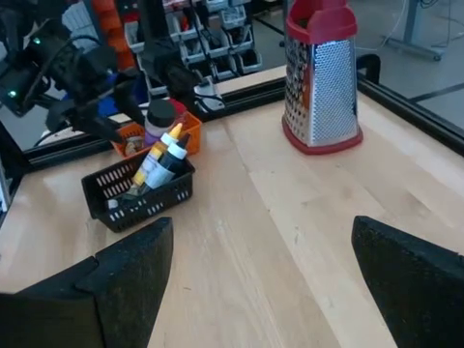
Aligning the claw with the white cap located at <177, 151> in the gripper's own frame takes 9.2 cm left and 7.6 cm down.
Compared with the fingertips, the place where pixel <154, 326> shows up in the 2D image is lower.
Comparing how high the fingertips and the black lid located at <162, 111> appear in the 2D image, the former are lower.
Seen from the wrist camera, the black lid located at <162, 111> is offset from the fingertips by 12.5 cm left.
